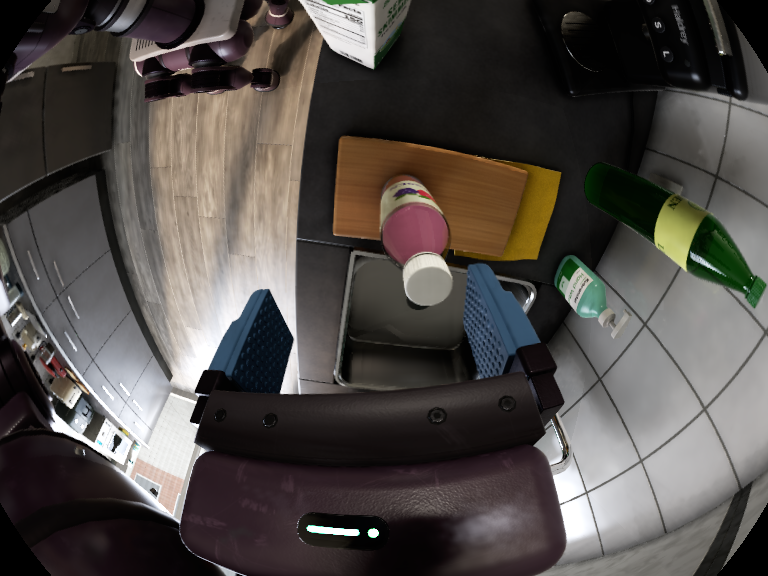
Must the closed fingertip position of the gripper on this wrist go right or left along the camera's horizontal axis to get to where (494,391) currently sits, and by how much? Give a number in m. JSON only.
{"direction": "right", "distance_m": 0.035}

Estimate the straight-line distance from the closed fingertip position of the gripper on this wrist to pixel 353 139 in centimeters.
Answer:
27.3

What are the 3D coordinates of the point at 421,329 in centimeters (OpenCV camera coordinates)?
(10.6, 11.7, 73.8)

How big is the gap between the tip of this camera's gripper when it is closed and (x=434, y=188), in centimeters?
27.5

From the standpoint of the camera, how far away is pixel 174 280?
149.8cm

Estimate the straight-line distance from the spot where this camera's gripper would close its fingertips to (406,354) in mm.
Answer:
646

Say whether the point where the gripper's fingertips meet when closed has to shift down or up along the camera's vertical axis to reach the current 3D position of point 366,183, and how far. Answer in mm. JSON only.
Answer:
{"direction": "up", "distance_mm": 153}

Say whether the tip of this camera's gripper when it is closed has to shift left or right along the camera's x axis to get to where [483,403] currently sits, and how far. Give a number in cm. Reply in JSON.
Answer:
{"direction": "right", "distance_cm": 3.1}

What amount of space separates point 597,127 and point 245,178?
4.675 ft

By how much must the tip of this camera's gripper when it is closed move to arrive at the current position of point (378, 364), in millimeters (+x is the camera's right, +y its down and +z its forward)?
(-8, 198, 566)

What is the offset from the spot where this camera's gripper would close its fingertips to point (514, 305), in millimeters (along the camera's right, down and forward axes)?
(55, -3, -40)

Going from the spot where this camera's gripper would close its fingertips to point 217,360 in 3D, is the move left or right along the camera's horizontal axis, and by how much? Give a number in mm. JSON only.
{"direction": "left", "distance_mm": 58}

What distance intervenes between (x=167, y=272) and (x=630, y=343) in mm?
2316

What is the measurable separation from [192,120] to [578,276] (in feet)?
5.57

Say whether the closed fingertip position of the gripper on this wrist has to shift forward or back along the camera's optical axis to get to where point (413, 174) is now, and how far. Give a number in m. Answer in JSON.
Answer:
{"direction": "forward", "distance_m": 0.207}

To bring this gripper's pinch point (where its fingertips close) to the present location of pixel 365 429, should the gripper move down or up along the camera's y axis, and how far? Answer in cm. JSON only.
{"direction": "down", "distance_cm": 2.4}

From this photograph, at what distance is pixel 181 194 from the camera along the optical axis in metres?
1.17

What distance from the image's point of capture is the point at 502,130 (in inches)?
12.29

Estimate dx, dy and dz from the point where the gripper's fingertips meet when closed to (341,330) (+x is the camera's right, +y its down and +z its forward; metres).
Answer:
(-0.077, 0.075, 0.384)

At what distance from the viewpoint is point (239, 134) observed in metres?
1.03
